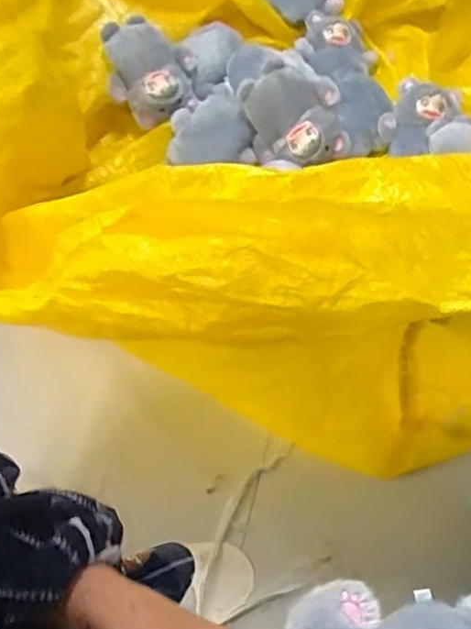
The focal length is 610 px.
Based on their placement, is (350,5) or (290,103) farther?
(350,5)

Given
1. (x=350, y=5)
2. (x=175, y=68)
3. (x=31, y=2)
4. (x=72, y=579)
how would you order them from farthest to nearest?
(x=350, y=5)
(x=175, y=68)
(x=31, y=2)
(x=72, y=579)

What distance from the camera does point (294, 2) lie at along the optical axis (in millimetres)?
1329

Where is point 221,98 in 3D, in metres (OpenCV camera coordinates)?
(-0.024, -0.401, 1.196)

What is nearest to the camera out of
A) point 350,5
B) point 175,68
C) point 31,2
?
point 31,2

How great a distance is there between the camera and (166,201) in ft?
2.004

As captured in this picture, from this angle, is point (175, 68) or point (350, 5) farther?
point (350, 5)

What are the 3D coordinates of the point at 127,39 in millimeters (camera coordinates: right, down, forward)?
(-191, -489, 1164)

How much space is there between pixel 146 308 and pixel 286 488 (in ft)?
1.811

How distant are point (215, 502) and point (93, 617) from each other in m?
0.513

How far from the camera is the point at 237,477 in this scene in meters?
0.831

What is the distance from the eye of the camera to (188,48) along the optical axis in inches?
47.59

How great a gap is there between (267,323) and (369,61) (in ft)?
3.066

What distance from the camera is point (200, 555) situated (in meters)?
0.785

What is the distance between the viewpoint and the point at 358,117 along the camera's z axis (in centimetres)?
118.3

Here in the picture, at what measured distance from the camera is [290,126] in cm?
116.6

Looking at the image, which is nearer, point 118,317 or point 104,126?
point 118,317

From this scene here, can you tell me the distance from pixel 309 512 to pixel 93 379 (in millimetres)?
446

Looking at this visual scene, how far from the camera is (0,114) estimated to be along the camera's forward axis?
2.620 ft

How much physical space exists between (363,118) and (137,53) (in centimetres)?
43.3

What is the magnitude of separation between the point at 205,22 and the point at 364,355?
895mm

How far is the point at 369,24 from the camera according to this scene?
1.378 metres

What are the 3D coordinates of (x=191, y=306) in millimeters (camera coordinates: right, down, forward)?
(-43, -6, 605)
